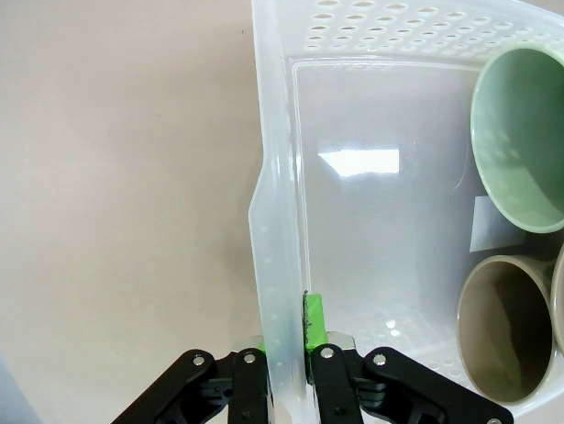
1. Where along the depth axis is the mint green cup at column 528, row 137, counting from the camera? (Unit: centimeters) Use a full sentence.
From the viewpoint of this photo, the mint green cup at column 528, row 137 is 14.9 cm away.
2. How far is the tan cup at column 504, row 331 from the mint green cup at column 528, row 137? (Unit: centimeters) Use a full sentence.
As the crow flies, the tan cup at column 504, row 331 to the mint green cup at column 528, row 137 is 12.3 cm.
3. Which sits in front relative to the camera, pixel column 554, row 117 or the tan cup at column 504, row 331? Use a full sentence.
Out of pixel column 554, row 117 and the tan cup at column 504, row 331, closest to the camera is pixel column 554, row 117.
4. Tell me how far into the scene pixel column 347, row 316 sits, measured from the camera. (Unit: centimeters) Use a full sentence.
Seen from the camera, pixel column 347, row 316 lies at a depth of 21.0 cm.
